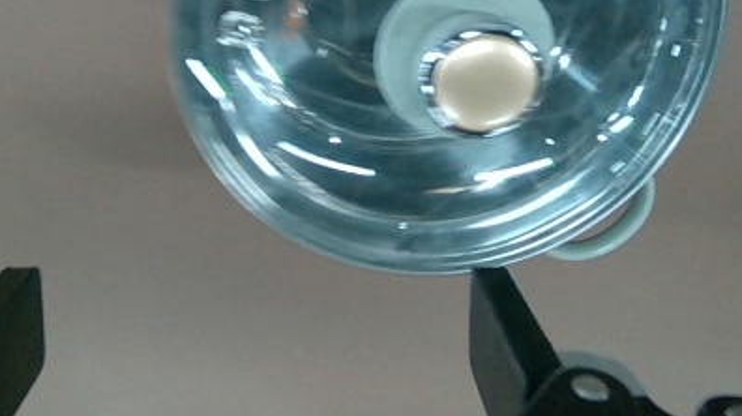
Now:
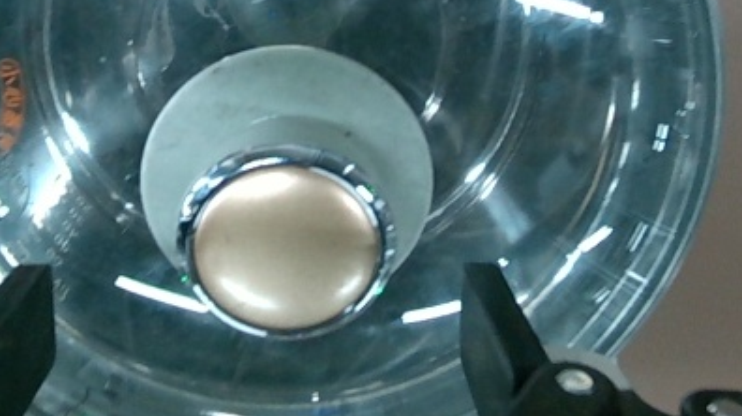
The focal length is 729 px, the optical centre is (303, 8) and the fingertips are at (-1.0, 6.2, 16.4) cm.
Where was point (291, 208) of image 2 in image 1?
[491, 59]
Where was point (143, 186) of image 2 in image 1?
[381, 60]
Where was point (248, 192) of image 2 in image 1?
[466, 51]
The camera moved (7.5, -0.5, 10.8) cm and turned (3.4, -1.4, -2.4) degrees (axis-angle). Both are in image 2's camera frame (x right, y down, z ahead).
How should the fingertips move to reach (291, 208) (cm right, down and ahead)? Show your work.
Same point in image 1: (491, 59)
Lens distortion: small
Corrected for the turn = (491, 59) rotated by (-3.4, 1.4, 2.4) degrees = (508, 112)
Parallax in x = 508 - 291 = 217 px
Pixels from centre = 508 - 303 = 205 px
Depth = (focal length · move right - pixels from centre · move ahead) / parallax = (729 · 7.5 - 205 · 10.8) / 217 = (5467.5 - 2214) / 217 = 3253.5 / 217 = 15.0 cm
Right of the camera = (x - centre x) · depth / focal length = (291 - 303) · 15.0 / 729 = -0.2 cm
Down from the camera = (y - centre y) · depth / focal length = (208 - 8) · 15.0 / 729 = 4.1 cm
Offset = (right, down, depth) - fingertips = (-0.2, 4.1, 15.0) - (-1.0, 6.2, 16.4) = (0.8, -2.1, -1.4) cm
Would closing now pinch that exact spot? no
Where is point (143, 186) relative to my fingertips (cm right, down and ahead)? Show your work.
Same point in image 1: (381, 60)
Lens distortion: small
Corrected for the turn = (381, 60) rotated by (-3.4, 1.4, 2.4) degrees = (396, 108)
Parallax in x = 396 - 143 = 253 px
Pixels from centre = 396 - 303 = 93 px
Depth = (focal length · move right - pixels from centre · move ahead) / parallax = (729 · 7.5 - 93 · 10.8) / 253 = (5467.5 - 1004.4) / 253 = 4463.1 / 253 = 17.6 cm
Right of the camera = (x - centre x) · depth / focal length = (143 - 303) · 17.6 / 729 = -3.9 cm
Down from the camera = (y - centre y) · depth / focal length = (186 - 8) · 17.6 / 729 = 4.3 cm
Offset = (right, down, depth) - fingertips = (-3.9, 4.3, 17.6) - (-1.0, 6.2, 16.4) = (-2.9, -1.9, 1.2) cm
Would closing now pinch that exact spot? no
